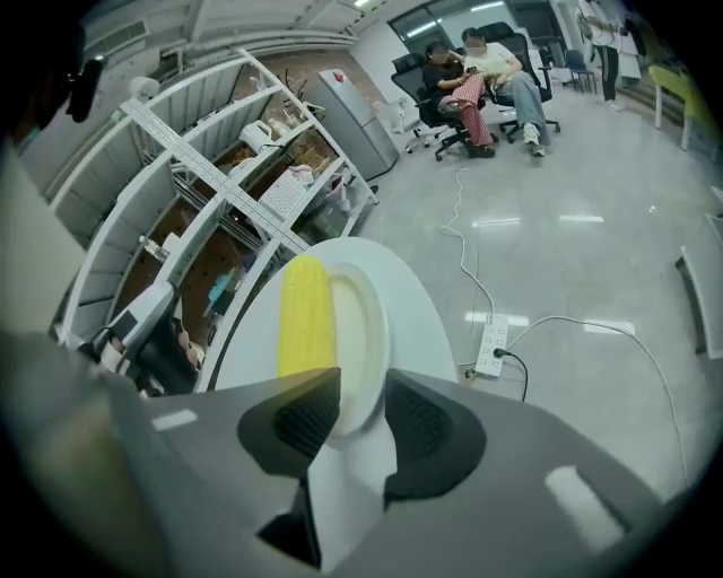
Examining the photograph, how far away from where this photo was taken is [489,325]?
563 millimetres

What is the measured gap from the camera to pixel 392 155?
1963 millimetres

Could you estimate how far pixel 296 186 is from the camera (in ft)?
3.40

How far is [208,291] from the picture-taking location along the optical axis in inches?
43.67

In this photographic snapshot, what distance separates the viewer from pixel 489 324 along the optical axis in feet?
1.86

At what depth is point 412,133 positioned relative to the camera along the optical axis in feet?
6.28

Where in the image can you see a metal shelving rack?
(205, 216)

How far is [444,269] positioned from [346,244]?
2.504 feet

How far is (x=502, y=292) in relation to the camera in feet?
2.01

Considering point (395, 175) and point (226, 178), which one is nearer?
point (226, 178)

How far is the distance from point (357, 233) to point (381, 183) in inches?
34.17

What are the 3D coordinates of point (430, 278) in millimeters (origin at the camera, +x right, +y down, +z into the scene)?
(354, -44, 865)

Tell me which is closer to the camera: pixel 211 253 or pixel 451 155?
pixel 211 253

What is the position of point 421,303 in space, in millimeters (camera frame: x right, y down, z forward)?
(42, 12, 121)

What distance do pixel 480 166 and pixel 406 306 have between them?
5.315 feet

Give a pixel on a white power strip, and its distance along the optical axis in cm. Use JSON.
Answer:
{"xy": [494, 344], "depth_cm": 51.7}

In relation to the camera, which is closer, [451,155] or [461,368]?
[461,368]

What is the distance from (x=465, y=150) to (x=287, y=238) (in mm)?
1830

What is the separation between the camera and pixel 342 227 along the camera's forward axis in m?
1.35
